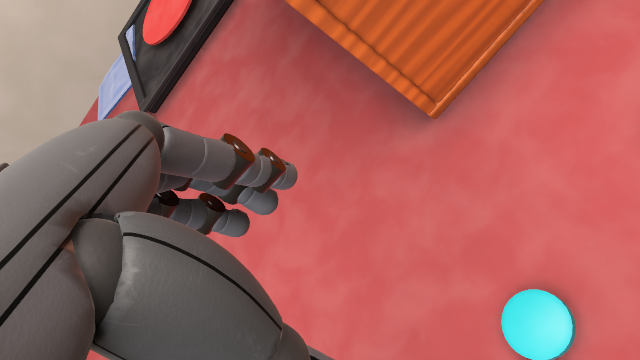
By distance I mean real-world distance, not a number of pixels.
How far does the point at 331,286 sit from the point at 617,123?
0.261 meters

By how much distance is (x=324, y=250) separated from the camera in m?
0.456

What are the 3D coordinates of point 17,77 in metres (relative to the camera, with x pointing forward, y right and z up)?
(1.899, -1.212, 0.411)

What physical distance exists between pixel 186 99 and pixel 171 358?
720 mm

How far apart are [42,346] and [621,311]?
1.031 feet

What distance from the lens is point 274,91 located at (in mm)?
596

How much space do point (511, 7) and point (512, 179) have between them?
135 millimetres

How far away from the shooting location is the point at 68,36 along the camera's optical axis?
1.883 metres

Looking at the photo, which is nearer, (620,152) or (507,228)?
(620,152)

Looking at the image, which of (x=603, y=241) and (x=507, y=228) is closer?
(x=603, y=241)

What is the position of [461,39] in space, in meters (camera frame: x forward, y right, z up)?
(0.368, 0.110, 0.109)

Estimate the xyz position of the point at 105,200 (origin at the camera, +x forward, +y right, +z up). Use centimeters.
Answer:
(8.3, -3.8, -0.4)

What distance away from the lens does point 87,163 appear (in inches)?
3.41

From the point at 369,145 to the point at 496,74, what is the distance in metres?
0.131

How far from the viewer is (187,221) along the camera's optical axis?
17.0 cm

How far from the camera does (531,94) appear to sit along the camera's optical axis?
1.194 feet

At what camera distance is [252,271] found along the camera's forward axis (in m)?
0.517

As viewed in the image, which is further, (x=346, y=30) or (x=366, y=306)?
(x=366, y=306)

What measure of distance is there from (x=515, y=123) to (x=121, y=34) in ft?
2.886

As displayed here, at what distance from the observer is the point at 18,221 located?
68 millimetres

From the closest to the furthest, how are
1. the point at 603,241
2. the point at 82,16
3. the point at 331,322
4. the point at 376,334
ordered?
1. the point at 603,241
2. the point at 376,334
3. the point at 331,322
4. the point at 82,16

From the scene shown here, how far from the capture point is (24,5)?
1756 mm

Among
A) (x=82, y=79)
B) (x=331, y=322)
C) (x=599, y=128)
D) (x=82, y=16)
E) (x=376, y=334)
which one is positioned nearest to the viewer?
(x=599, y=128)
